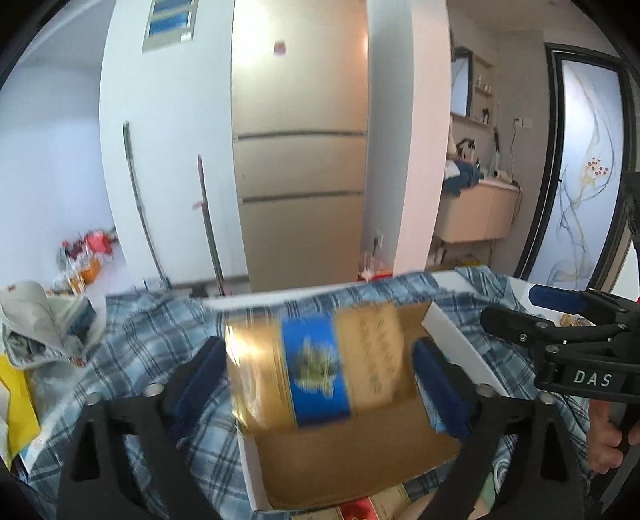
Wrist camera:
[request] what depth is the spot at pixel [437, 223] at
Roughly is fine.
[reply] About 1.37 m
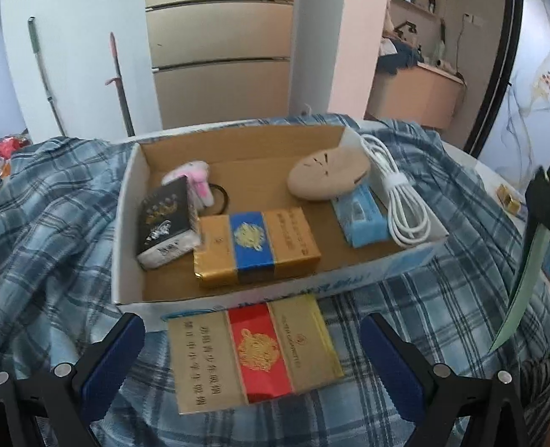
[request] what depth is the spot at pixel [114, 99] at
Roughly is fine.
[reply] About 1.13 m
